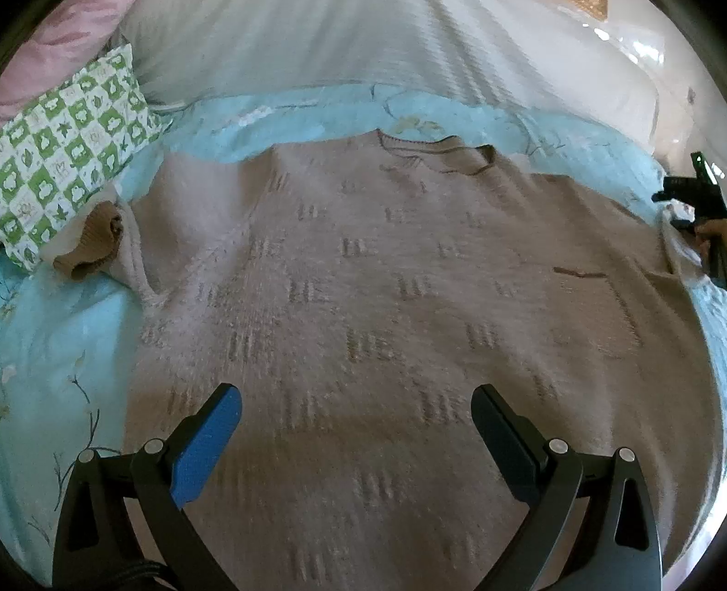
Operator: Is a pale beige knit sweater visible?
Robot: yes
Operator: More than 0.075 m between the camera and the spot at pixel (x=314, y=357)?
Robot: yes
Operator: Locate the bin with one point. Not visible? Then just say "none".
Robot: none
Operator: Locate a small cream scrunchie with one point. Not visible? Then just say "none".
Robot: none
